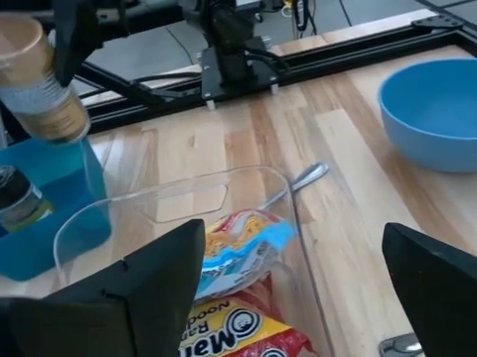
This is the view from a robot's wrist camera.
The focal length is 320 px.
The blue bowl at <467, 107> lies ahead of the gripper tips, along the gripper axis, by twenty-eight centimetres.
The jar at <1, 191> lies at roughly twenty-nine centimetres from the camera.
From the hand's current position, the jar at <1, 191> is to the left.
